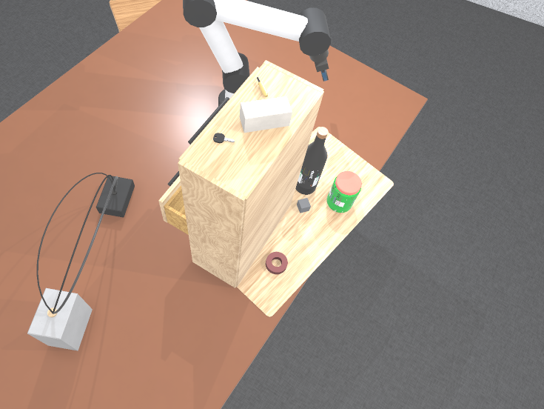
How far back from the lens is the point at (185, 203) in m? 1.02
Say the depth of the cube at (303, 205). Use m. 1.45
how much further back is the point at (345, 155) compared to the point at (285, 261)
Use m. 0.23
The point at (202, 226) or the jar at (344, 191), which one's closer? point at (202, 226)
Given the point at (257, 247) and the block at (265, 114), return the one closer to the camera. block at (265, 114)
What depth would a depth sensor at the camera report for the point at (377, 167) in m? 1.60
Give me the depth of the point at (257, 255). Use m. 1.39
